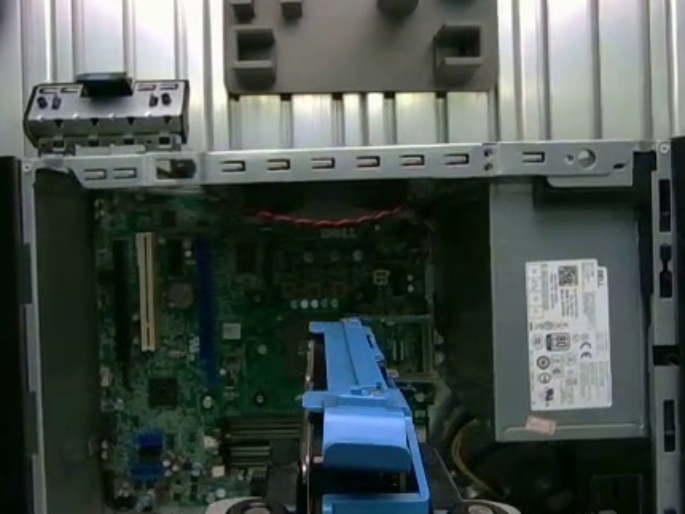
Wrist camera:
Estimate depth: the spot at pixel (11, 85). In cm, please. 46.4 centimetres.
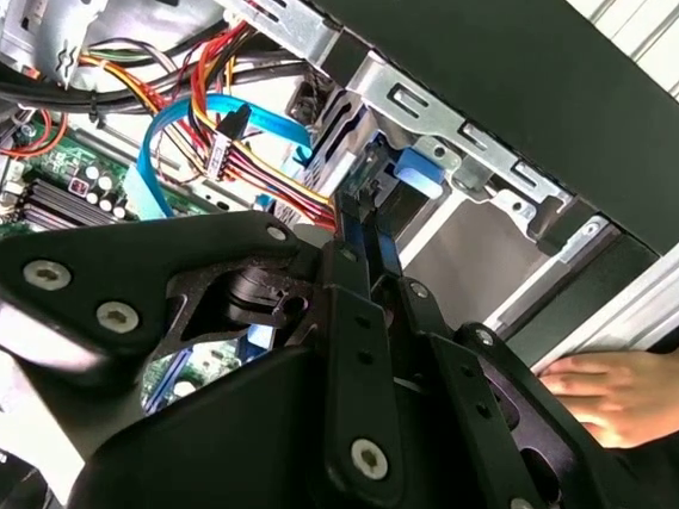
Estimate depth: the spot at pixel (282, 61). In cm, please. 21.7 centimetres.
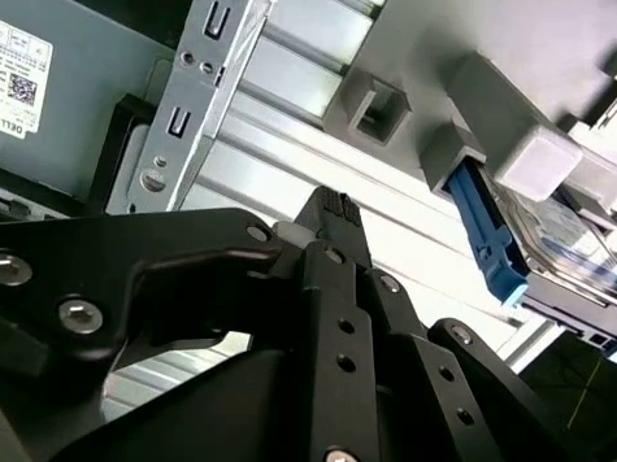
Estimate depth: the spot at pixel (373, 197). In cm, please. 39.1 centimetres.
